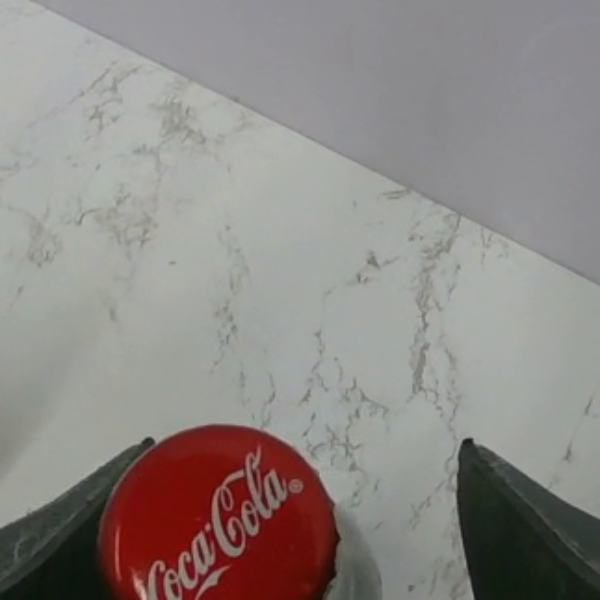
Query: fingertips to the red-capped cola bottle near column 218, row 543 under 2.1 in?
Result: nope
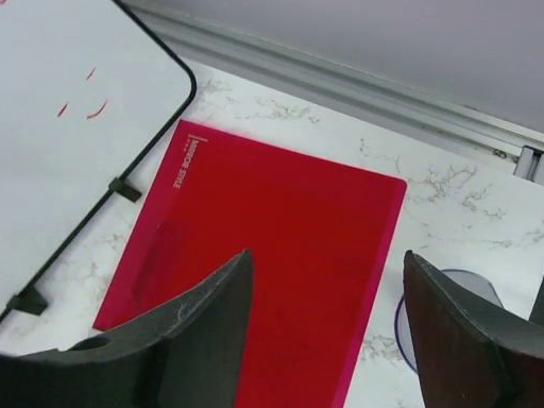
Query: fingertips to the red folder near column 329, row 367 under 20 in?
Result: yep
